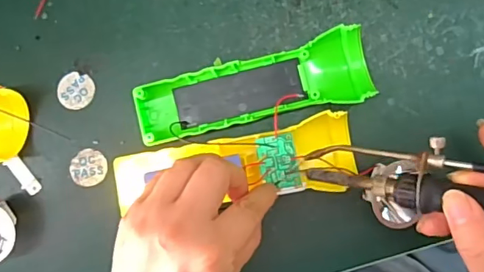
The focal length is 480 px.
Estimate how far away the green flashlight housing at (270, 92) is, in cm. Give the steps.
Endpoints: (138, 122), (367, 59)
Real span ≈ 16.6 cm
Span in the image = √((367 - 138)² + (122 - 59)²) = 238 px
Depth = focal length · real span / span in the image = 480 · 16.6 / 238 = 33.5 cm
